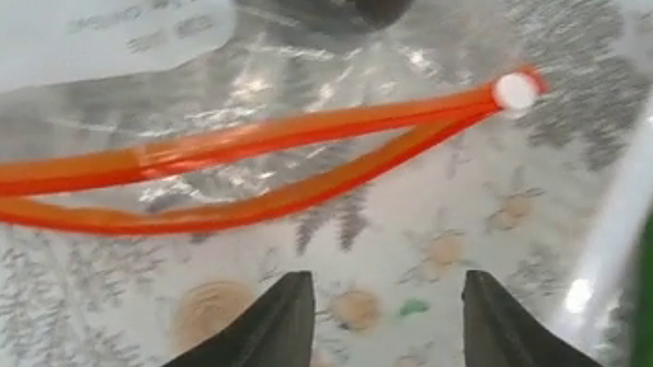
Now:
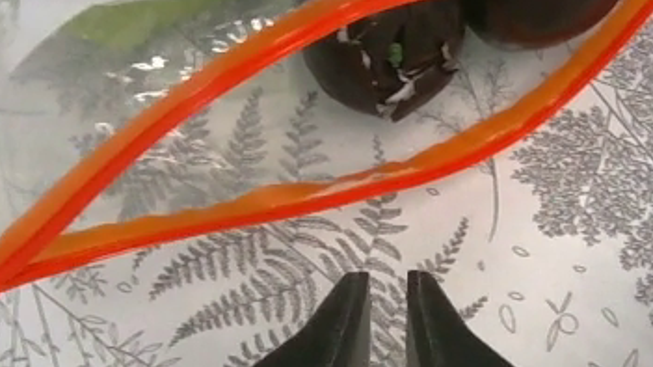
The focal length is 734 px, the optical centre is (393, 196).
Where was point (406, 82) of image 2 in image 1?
moved
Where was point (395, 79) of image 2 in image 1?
moved
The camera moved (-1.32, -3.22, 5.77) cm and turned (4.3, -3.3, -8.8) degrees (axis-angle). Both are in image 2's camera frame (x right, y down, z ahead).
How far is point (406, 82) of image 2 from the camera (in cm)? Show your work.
In image 1: it moved, so can't triangulate
Depth ≈ 23.1 cm
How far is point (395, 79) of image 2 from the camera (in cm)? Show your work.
In image 1: it moved, so can't triangulate
Depth ≈ 22.7 cm
